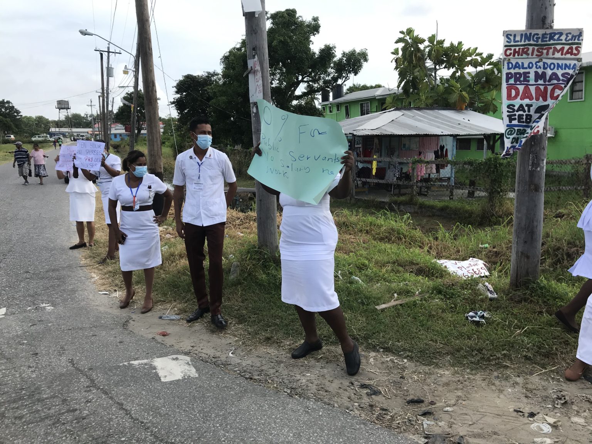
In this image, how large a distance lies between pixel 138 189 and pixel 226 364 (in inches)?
92.4

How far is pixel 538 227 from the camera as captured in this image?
4.57 meters

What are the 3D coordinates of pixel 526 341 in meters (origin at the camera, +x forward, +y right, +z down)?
(3.84, 1.88, 0.98)

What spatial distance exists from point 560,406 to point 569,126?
2118cm

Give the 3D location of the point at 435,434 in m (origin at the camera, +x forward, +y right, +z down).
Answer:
(2.82, 0.83, 1.27)

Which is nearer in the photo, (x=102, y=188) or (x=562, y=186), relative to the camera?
(x=102, y=188)

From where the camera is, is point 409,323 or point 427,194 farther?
point 427,194

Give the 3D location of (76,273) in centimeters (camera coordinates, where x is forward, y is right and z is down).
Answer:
(670, -312, 73)

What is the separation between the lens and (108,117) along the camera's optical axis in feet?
119

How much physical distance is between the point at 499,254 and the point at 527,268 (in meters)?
2.48

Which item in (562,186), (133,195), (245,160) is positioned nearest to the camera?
(133,195)

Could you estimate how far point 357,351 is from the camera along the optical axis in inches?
141

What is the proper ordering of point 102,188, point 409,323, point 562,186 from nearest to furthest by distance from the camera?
1. point 409,323
2. point 102,188
3. point 562,186

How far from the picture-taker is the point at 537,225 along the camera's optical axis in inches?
180

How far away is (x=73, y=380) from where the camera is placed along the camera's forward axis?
3.49m

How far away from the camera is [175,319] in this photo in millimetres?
4891

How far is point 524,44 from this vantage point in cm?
415

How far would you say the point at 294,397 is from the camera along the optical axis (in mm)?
3260

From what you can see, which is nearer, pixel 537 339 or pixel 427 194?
pixel 537 339

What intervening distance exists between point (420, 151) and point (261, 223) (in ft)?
39.2

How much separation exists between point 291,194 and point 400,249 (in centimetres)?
421

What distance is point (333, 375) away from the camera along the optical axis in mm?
3557

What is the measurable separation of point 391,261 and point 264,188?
3352 millimetres
